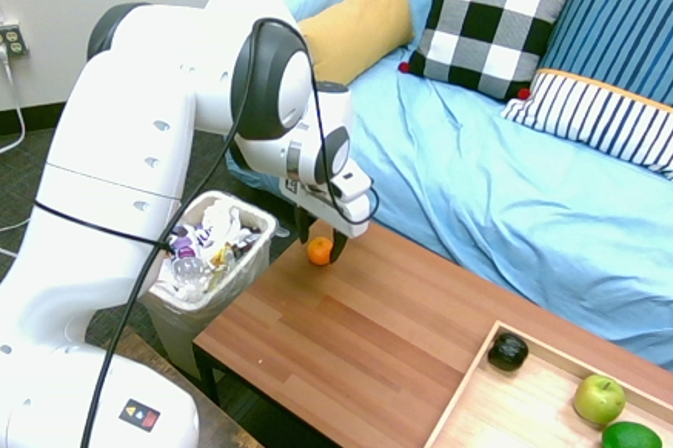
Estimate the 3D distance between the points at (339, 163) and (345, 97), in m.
0.110
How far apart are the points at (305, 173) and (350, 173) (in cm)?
13.8
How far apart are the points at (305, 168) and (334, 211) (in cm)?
17.0
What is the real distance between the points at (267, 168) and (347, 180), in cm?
15.4
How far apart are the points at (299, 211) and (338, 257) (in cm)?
11.6
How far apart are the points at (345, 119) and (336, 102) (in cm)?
3.8
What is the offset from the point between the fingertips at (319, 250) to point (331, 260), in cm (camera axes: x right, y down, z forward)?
2.1, 2.0, -3.6
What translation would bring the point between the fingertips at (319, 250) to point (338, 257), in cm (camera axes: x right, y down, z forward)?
3.3, 1.4, -3.6
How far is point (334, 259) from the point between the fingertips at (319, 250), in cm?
5.2
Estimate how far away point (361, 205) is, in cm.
104.9
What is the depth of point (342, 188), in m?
1.026
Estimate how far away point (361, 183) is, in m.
1.039
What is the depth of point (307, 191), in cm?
112.2
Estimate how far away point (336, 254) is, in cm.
115.0
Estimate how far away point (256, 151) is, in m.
0.945
